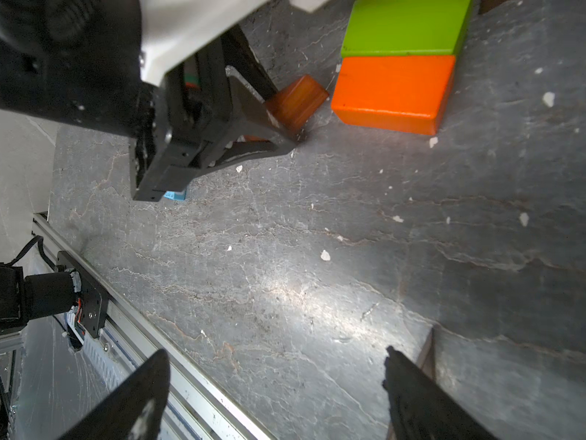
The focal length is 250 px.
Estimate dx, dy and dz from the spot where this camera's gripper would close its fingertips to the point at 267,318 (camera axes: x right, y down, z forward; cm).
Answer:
(-1.9, 2.9, 11.8)

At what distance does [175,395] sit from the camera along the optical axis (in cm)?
27.3

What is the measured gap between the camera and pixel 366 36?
0.480 ft

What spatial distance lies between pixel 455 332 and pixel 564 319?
0.150 ft

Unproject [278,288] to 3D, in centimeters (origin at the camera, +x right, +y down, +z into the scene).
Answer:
(-1.3, 5.4, 20.8)

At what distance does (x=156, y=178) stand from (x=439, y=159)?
0.158m

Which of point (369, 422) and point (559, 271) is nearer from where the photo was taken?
point (559, 271)

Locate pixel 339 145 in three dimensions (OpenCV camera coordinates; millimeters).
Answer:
(34, -51, 184)

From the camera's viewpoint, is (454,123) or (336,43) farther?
(336,43)

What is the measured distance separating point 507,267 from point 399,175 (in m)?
0.073

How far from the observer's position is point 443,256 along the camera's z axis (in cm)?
15.0

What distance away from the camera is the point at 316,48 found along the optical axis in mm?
195

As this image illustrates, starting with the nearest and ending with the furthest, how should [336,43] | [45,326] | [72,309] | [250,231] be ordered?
1. [336,43]
2. [250,231]
3. [72,309]
4. [45,326]

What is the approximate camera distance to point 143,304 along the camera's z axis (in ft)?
1.024

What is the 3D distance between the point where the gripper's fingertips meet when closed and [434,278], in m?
0.107

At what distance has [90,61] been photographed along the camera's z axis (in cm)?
8.8

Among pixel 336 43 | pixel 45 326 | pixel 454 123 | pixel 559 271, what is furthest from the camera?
pixel 45 326

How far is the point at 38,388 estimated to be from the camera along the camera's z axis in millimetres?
520

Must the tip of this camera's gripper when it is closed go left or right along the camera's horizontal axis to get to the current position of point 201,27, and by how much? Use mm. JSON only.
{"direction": "left", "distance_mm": 28}

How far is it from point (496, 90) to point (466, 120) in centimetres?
1.8

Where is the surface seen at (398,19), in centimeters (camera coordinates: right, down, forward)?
(5.7, -10.2, 13.8)

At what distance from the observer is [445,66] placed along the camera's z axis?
12.6 centimetres

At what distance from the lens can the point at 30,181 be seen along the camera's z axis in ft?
1.767

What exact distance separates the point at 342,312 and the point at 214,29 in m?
0.168

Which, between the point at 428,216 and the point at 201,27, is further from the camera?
the point at 428,216

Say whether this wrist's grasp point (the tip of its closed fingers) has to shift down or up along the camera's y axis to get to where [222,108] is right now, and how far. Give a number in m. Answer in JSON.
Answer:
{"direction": "up", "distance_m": 0.096}

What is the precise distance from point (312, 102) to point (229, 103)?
0.079 m
